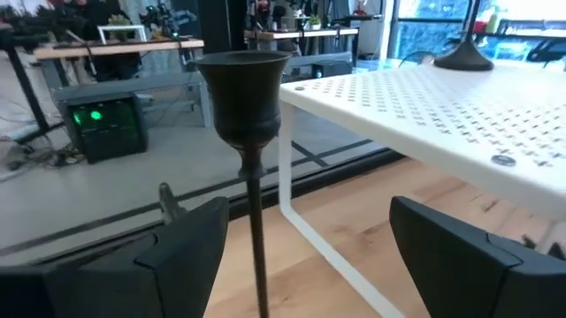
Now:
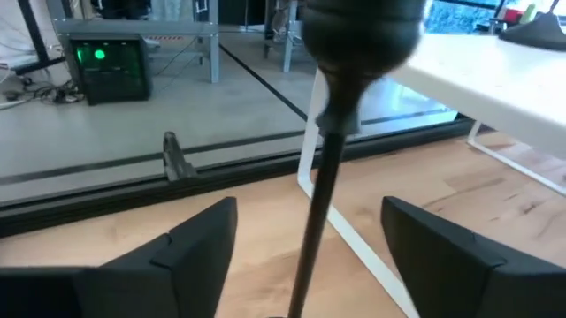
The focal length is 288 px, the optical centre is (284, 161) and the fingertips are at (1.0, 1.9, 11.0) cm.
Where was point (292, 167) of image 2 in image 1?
[274, 199]
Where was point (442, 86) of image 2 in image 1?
[361, 122]
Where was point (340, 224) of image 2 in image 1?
[319, 243]
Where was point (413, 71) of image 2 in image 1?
[339, 111]
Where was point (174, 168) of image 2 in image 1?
[170, 214]
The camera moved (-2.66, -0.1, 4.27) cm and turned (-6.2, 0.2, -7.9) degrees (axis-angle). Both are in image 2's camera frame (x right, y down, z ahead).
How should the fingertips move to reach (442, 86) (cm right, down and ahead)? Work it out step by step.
Same point in image 1: (361, 122)
Lens distortion: small
With the camera's turn undone = (361, 122) rotated by (6.2, -0.2, 7.9) degrees = (368, 101)
Shift in x = 368 - 442 = -74 px
Pixels from centre = 368 - 284 = 84 px
Depth = (focal length * move right - pixels from centre * move ahead) / shift = (288 * (-2.66) - 84 * 4.27) / (-74) = (-766.08 - 358.68) / (-74) = -1124.76 / (-74) = 15.2 cm
Right of the camera = (x - centre x) * depth / focal length = (442 - 284) * 15.2 / 288 = 8.3 cm
Down from the camera = (y - centre y) * depth / focal length = (86 - 161) * 15.2 / 288 = -4.0 cm
From the fingertips = (right, down, depth) - fingertips = (8.3, -4.0, 15.2) - (1.0, 1.9, 11.0) = (7.3, -5.9, 4.2) cm
Between the fingers? no
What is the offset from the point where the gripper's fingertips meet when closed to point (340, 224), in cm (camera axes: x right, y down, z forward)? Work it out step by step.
Same point in image 1: (319, 243)
Lens distortion: small
With the camera's turn undone = (319, 243) rotated by (6.2, -0.2, 7.9) degrees = (308, 214)
Shift in x = 308 - 340 = -32 px
Pixels from centre = 308 - 284 = 24 px
Depth = (focal length * move right - pixels from centre * move ahead) / shift = (288 * (-2.66) - 24 * 4.27) / (-32) = (-766.08 - 102.48) / (-32) = -868.56 / (-32) = 27.1 cm
Right of the camera = (x - centre x) * depth / focal length = (340 - 284) * 27.1 / 288 = 5.3 cm
Down from the camera = (y - centre y) * depth / focal length = (224 - 161) * 27.1 / 288 = 5.9 cm
From the fingertips = (right, down, depth) - fingertips = (5.3, 5.9, 27.1) - (1.0, 1.9, 11.0) = (4.3, 4.0, 16.1) cm
Between the fingers? no
